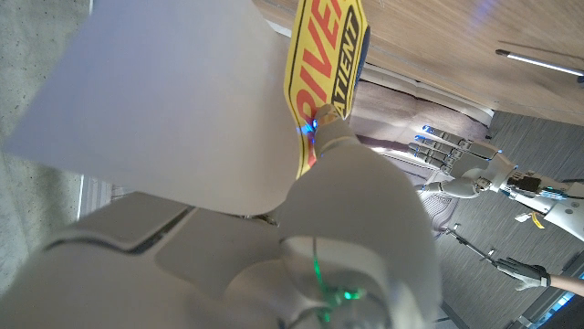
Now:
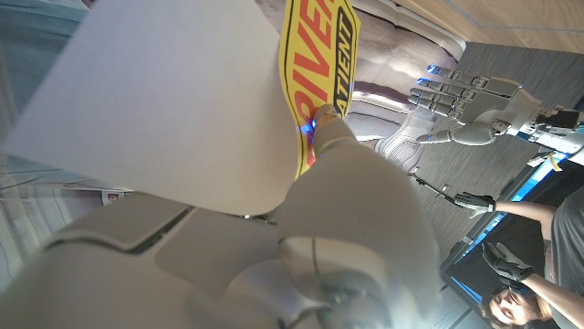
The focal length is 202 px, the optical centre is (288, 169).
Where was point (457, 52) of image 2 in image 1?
[484, 118]
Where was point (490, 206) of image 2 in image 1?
[543, 279]
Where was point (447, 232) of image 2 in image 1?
[497, 306]
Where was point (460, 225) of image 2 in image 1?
[513, 299]
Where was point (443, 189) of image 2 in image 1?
[490, 253]
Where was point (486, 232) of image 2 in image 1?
[549, 315]
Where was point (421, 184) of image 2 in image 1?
[462, 243]
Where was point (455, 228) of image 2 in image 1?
[507, 302]
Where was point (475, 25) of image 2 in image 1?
[492, 100]
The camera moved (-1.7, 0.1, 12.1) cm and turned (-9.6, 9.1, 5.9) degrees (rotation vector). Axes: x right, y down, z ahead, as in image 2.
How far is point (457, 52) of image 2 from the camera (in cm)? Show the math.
In image 1: (484, 118)
Lens distortion: small, but non-square pixels can throw off triangulation
Depth by eye: about 80.9 cm
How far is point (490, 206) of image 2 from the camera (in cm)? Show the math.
In image 1: (543, 279)
Lens distortion: small, but non-square pixels can throw off triangulation
Depth by eye: about 122.2 cm
